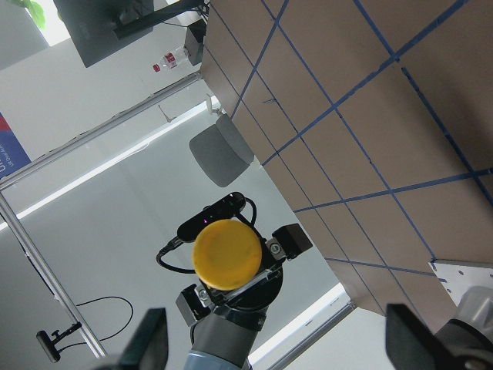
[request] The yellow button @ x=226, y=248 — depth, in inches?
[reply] Around 9.0 in.
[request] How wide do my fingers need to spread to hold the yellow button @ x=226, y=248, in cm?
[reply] Best guess: 4.4 cm.
